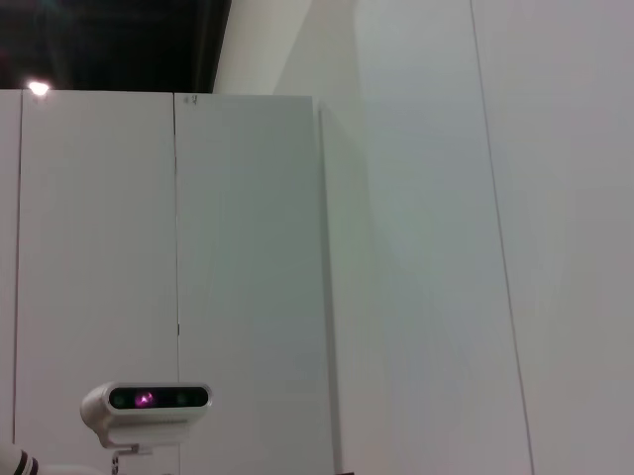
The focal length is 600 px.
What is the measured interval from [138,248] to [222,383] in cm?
37.5

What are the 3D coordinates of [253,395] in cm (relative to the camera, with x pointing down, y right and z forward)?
(36.4, -16.4, 140.4)

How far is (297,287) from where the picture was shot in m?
1.45

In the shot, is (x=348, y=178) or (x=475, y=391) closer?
(x=475, y=391)

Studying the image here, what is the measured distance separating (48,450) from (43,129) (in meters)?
0.74

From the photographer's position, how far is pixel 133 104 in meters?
1.48

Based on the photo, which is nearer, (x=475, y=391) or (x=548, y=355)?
(x=548, y=355)

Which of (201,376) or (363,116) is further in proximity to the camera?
(201,376)

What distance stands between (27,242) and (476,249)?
1.09m

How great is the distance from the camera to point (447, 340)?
2.763 ft

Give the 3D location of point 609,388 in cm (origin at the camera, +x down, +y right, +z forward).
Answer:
(13.7, 26.3, 55.7)

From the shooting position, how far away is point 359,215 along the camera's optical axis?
123.3cm

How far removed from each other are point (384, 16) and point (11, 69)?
362.9 centimetres

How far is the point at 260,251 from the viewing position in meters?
1.46

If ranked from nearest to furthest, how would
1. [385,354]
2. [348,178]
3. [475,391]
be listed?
[475,391] < [385,354] < [348,178]

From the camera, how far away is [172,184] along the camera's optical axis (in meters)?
1.46

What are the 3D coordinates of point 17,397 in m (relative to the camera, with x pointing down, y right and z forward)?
(0.353, -0.686, 1.356)

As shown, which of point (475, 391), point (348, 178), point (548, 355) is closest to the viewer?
point (548, 355)

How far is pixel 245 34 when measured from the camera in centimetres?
245.1

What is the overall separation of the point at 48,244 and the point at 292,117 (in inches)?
25.91

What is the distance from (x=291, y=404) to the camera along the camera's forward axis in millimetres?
1411

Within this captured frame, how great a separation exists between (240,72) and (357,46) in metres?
1.54

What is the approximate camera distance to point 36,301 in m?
1.39
